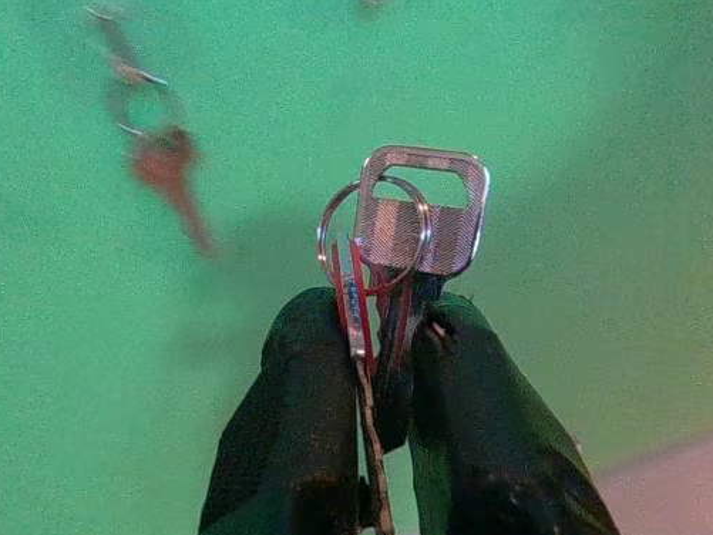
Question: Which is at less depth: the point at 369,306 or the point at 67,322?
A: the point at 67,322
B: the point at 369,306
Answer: B

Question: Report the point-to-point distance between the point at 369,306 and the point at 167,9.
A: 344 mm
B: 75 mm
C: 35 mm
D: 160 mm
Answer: D

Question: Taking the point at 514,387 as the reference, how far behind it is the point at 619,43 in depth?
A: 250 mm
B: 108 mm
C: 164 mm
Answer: C

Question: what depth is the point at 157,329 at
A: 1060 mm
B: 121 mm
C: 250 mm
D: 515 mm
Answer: C

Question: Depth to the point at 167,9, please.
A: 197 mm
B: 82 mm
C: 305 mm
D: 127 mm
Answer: A

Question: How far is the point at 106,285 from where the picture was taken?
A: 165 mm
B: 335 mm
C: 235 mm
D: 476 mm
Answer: C

